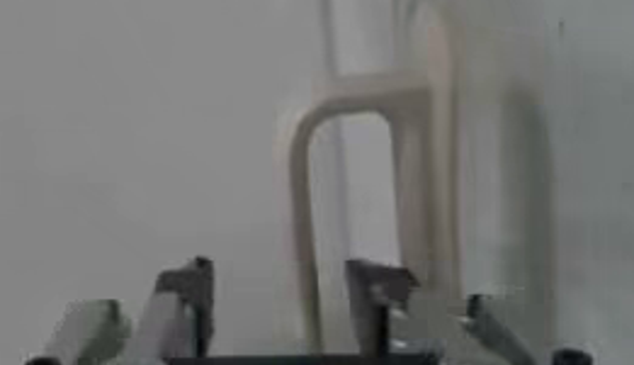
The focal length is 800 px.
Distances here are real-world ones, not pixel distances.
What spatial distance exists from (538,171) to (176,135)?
0.383 metres

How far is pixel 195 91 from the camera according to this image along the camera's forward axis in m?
0.564

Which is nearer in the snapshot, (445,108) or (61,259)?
(445,108)

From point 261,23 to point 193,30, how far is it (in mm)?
49

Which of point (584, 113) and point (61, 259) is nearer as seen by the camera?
point (584, 113)

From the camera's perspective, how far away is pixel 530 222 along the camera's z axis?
0.765ft

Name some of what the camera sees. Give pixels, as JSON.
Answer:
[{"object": "handle", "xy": [302, 210]}]

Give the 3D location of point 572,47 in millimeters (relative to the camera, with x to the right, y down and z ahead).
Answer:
(60, -32, 193)

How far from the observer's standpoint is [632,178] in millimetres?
176

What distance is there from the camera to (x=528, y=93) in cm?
22.3

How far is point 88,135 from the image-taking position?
1.835ft

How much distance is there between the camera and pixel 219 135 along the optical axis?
1.885 ft

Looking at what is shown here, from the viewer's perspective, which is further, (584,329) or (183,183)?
(183,183)

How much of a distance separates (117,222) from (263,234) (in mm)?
108

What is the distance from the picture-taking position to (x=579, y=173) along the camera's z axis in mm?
200

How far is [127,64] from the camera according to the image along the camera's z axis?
0.551 meters

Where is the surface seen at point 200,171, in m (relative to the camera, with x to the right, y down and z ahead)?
(-0.086, -0.008, 0.579)

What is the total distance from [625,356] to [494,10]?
0.331 feet
